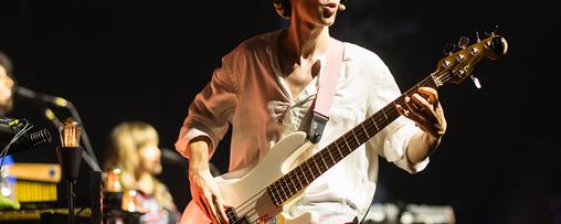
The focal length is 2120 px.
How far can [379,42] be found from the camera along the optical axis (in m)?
21.3

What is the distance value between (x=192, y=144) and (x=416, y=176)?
13.8 meters

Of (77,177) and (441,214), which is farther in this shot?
(441,214)

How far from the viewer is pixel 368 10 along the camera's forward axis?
21261 millimetres

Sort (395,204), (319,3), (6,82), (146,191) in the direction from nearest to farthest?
(319,3) < (6,82) < (146,191) < (395,204)

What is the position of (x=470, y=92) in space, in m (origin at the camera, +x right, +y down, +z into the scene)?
(1.96, -0.20, 21.81)

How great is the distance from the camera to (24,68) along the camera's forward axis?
17214mm

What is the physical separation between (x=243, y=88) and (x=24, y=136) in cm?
113

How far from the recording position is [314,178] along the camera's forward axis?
25.3 ft

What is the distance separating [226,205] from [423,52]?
1311 cm

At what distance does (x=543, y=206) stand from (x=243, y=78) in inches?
546

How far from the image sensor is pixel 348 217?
7693 millimetres

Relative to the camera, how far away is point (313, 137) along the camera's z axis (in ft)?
25.7

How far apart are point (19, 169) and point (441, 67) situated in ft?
29.1

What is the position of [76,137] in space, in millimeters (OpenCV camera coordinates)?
(-855, 107, 8952)

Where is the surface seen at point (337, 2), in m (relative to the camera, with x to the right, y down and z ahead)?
(0.22, -0.42, 8.16)

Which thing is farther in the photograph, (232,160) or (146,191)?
(146,191)

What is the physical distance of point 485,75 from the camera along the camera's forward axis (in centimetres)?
2127

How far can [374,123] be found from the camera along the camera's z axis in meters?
7.79

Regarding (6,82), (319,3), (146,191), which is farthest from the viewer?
(146,191)

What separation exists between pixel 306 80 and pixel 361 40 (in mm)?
13170

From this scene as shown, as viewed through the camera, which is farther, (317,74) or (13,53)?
(13,53)

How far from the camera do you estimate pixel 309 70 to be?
8.21 m
